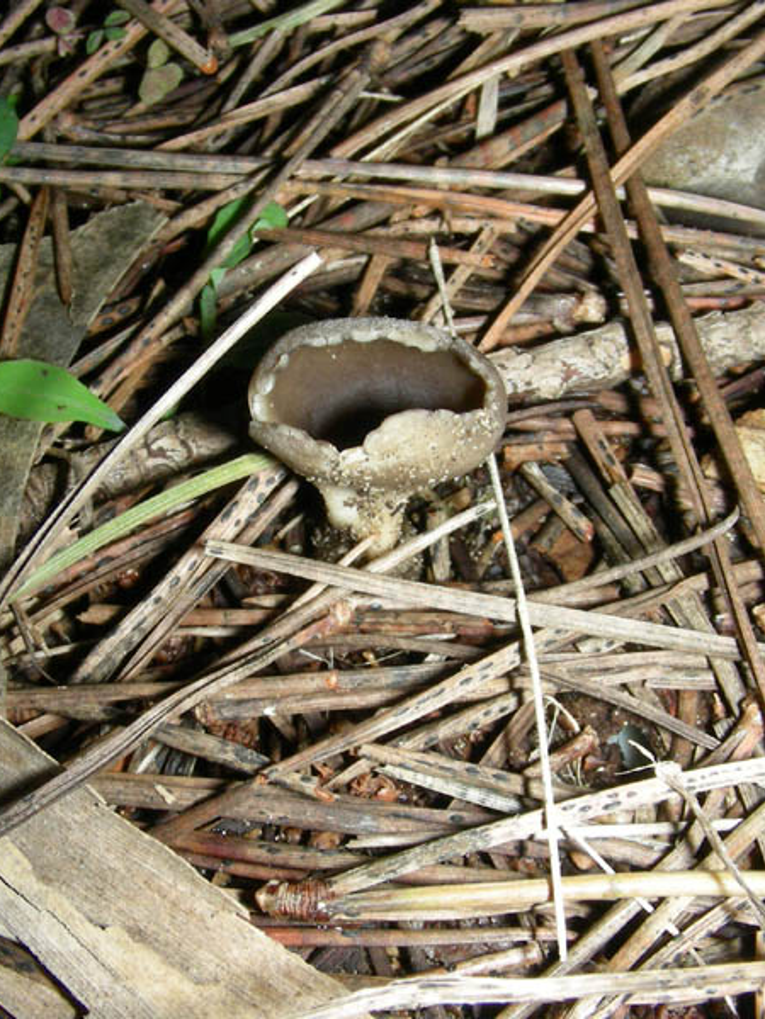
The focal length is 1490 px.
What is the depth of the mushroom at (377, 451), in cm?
19.7
